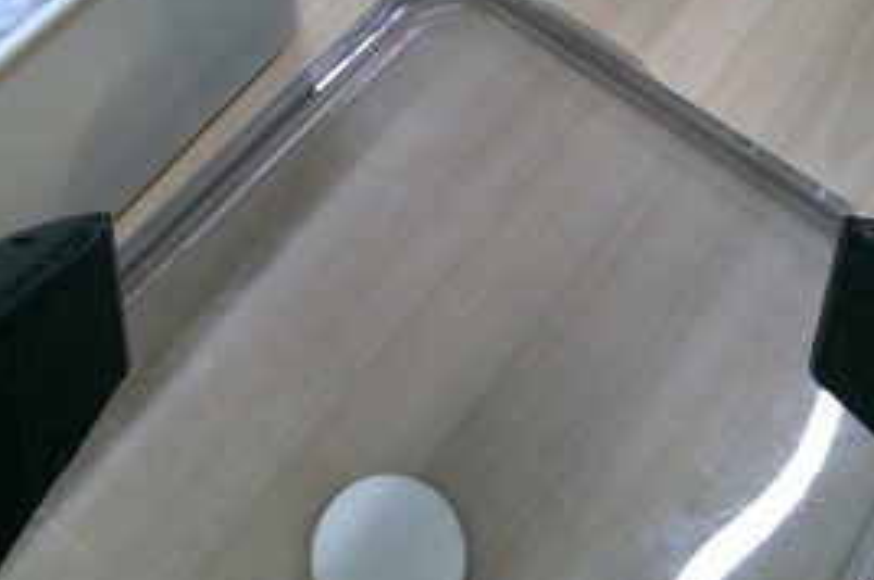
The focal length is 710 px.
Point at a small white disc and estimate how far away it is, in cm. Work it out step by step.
Pixel: (389, 558)
Edges: (314, 552), (464, 552)
Size in the image = 464 - 314 = 150 px
Physical size ≈ 3.4 cm
Depth = focal length × physical size / size in the image = 710 × 3.4 / 150 = 16.1 cm
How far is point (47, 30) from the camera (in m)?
0.13
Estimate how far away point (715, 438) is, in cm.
17.8
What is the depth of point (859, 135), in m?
0.21
